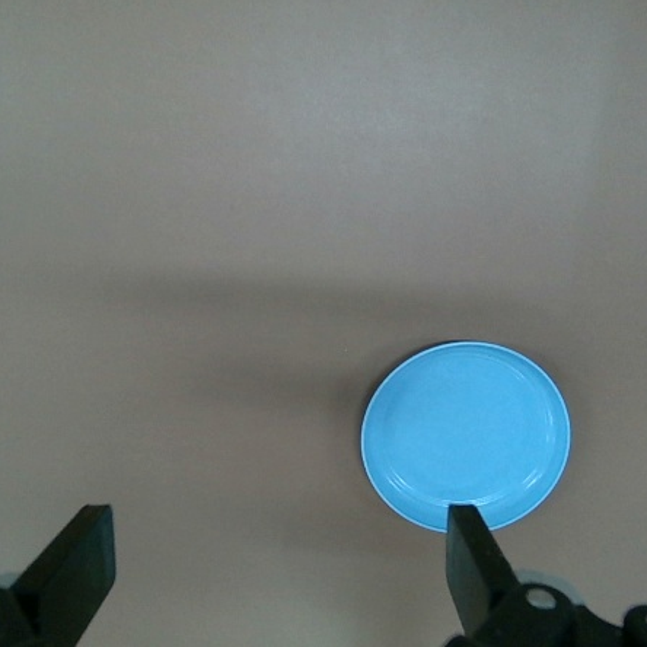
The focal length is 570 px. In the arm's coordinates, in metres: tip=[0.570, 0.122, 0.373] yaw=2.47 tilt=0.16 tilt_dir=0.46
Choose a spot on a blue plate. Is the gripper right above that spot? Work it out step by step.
Blue plate: at (467, 421)
Going straight down, the gripper lands at: (334, 276)
Offset right in the picture ~ 0.129 m
Offset up in the picture ~ -0.143 m
Picture right, in the arm's axes = (cos(yaw), sin(yaw)) = (cos(2.47), sin(2.47)) = (-0.783, 0.622)
Picture up, in the arm's axes = (-sin(yaw), cos(yaw)) = (-0.622, -0.783)
Move = offset right * picture right + offset up * picture up = 0.129 * (-0.783, 0.622) + (-0.143) * (-0.622, -0.783) = (-0.012, 0.192) m
New position = tip + move = (0.570, 0.122) + (-0.012, 0.192) = (0.558, 0.314) m
Length of the move = sqrt((-0.012)**2 + 0.192**2) = 0.192 m
Lined up (within 0.02 m)? 0.192 >= 0.02, so no
